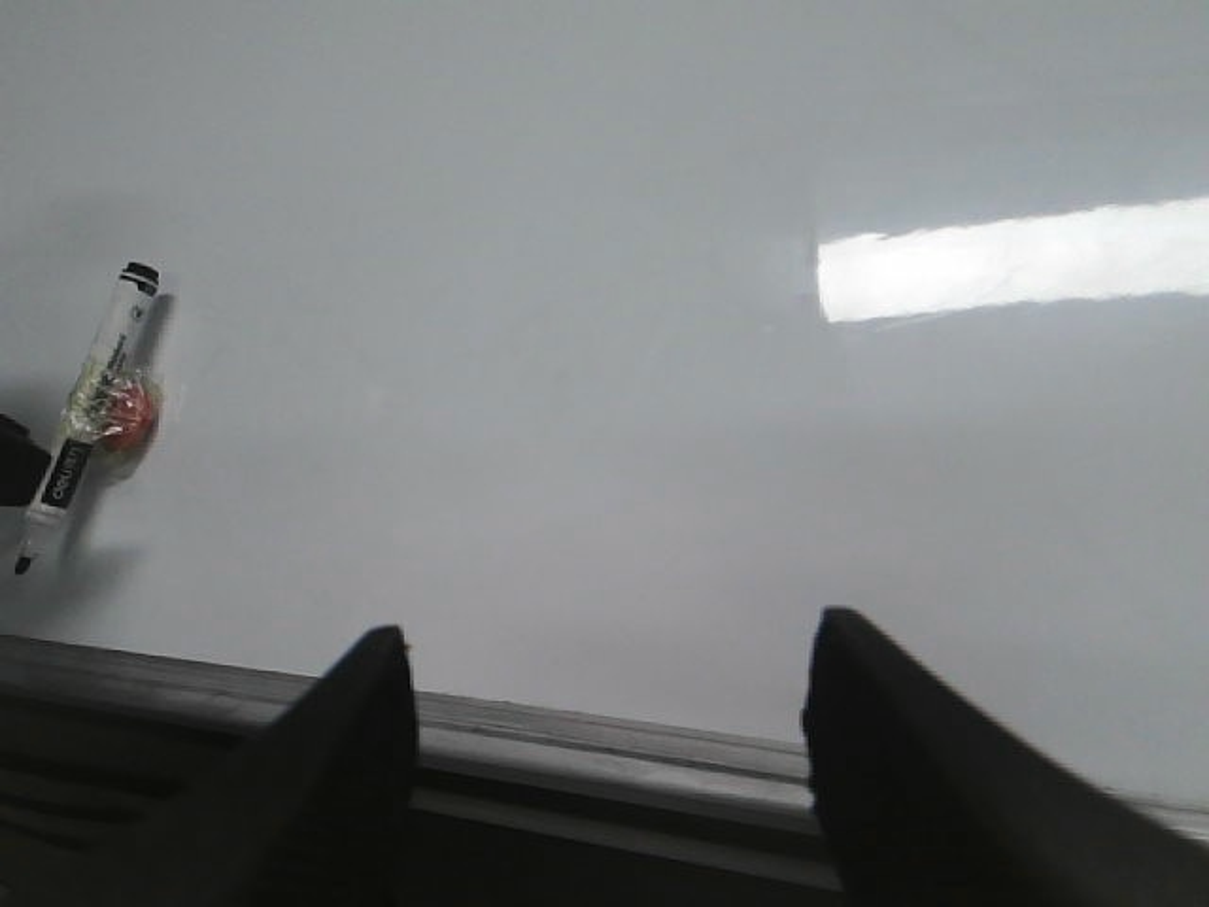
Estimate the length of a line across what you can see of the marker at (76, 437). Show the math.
Actual size ≈ 13.9 cm
Edges: (22, 573), (144, 268)
Size in the image = √((144 − 22)² + (573 − 268)²) = 328 px
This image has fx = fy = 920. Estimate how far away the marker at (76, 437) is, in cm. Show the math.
Distance from the camera = focal length × actual size ÷ size in the image = 920 × 13.9 ÷ 328 = 39.0 cm
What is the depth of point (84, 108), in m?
0.48
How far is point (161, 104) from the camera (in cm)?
46.1
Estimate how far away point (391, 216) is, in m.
0.39
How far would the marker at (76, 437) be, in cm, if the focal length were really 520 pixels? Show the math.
Distance from the camera = focal length × actual size ÷ size in the image = 520 × 13.9 ÷ 328 = 22.0 cm
